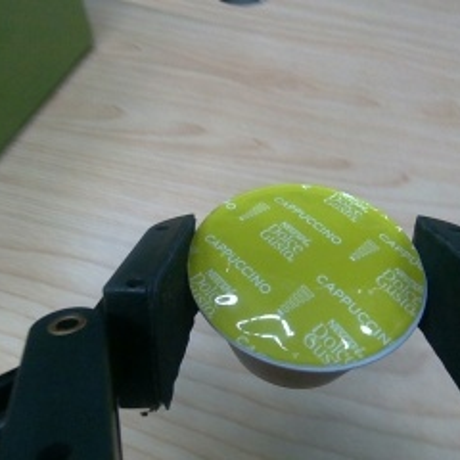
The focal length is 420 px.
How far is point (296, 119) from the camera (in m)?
0.250
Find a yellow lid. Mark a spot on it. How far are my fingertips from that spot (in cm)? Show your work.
Where the fingertips would meet: pixel (294, 254), depth ≈ 11.2 cm
Yellow lid: pixel (309, 278), depth ≈ 7.9 cm
Ahead = object depth - fingertip depth = 7.9 - 11.2 = -3.3 cm
Right of the fingertips ≈ 0.0 cm
Down from the fingertips ≈ 0.3 cm
Total distance = √(ahead² + right² + down²) = √((-3.3)² + 0.0² + 0.3²) = 3.3 cm
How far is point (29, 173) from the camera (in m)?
0.212
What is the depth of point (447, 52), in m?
0.302
